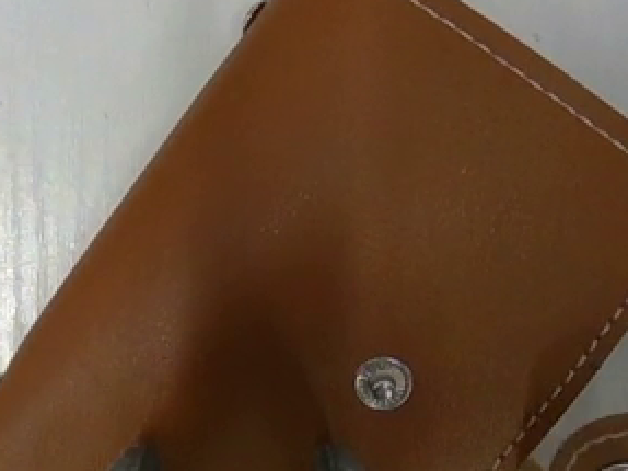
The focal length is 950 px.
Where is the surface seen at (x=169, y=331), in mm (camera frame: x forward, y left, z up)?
(146, 23, -15)

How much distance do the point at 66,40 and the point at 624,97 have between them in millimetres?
92

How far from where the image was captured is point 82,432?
0.146m

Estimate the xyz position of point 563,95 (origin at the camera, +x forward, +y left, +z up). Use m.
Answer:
(0.146, -0.036, 0.020)

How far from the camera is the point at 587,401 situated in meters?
0.163

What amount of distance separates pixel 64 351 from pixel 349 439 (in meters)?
0.047

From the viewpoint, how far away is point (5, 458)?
14.5 cm

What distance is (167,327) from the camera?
0.479ft

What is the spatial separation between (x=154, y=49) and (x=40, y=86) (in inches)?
0.77

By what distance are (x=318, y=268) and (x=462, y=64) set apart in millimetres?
37

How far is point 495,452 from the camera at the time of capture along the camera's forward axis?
5.86 inches

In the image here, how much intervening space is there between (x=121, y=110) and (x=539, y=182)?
0.220ft

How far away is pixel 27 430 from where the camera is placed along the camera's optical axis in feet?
0.478

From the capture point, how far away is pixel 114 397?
0.146 m

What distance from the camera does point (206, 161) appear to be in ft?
0.476

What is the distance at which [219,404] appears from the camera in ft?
0.482

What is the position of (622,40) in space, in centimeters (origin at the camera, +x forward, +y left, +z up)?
(16.2, -5.0, 3.1)
